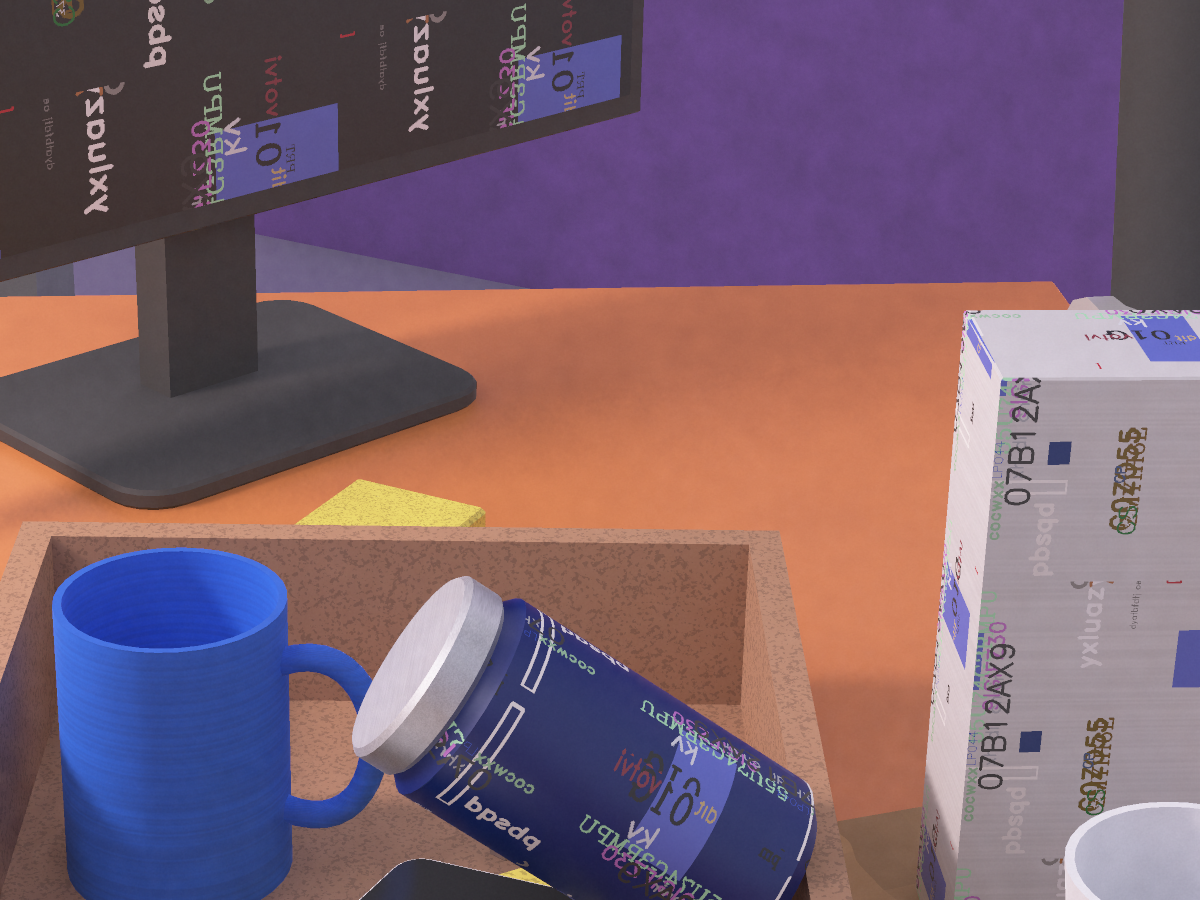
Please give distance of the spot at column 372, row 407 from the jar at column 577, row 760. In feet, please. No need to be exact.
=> Around 2 feet, point to point.
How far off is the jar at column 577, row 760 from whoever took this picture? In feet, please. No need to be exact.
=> Around 3 feet.
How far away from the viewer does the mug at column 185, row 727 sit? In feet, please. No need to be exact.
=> About 3 feet from the camera.
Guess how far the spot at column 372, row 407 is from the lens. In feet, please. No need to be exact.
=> Around 5 feet.
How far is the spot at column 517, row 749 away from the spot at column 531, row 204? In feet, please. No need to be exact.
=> Just about 10 feet.
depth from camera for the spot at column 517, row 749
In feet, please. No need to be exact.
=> That's 3 feet.
